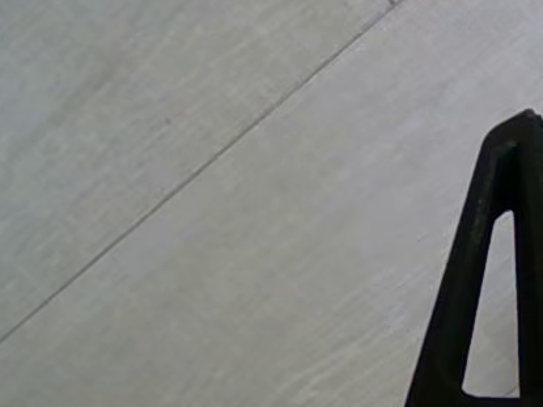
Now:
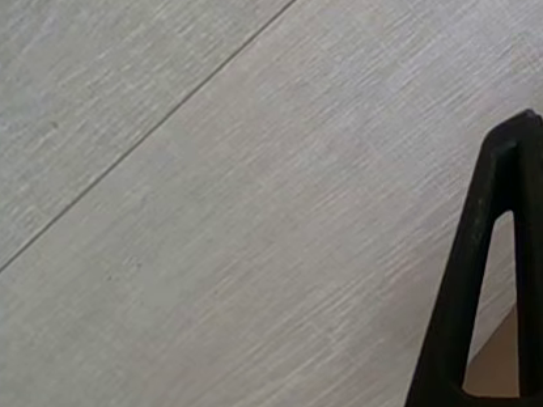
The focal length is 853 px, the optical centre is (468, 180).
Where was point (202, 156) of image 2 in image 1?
[288, 152]
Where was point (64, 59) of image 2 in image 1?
[181, 66]
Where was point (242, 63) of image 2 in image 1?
[327, 74]
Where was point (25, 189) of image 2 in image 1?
[139, 175]
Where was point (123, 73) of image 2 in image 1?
[228, 80]
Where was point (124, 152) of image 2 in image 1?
[224, 146]
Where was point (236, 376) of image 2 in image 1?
[304, 346]
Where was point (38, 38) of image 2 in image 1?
[161, 48]
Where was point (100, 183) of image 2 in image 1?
[201, 172]
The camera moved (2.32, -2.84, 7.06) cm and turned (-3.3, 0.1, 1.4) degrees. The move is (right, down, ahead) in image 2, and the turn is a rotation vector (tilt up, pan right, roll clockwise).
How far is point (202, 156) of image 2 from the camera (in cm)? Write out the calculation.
In image 1: (288, 152)
Lens distortion: small
With the camera's turn undone = (288, 152) rotated by (3.3, -0.1, -1.4) degrees = (285, 107)
Disparity in x = 285 - 202 = 83 px
Pixels from centre = 285 - 468 = -183 px
Depth = (focal length · move right - pixels from centre · move ahead) / disparity = (853 · 2.32 - (-183) · 7.06) / 83 = (1978.96 - (-1291.98)) / 83 = 3270.94 / 83 = 39.4 cm
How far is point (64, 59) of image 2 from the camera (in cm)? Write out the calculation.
In image 1: (181, 66)
Lens distortion: small
With the camera's turn undone = (181, 66) rotated by (3.3, -0.1, -1.4) degrees = (173, 23)
Disparity in x = 173 - 64 = 109 px
Pixels from centre = 173 - 468 = -295 px
Depth = (focal length · move right - pixels from centre · move ahead) / disparity = (853 · 2.32 - (-295) · 7.06) / 109 = (1978.96 - (-2082.7)) / 109 = 4061.66 / 109 = 37.3 cm
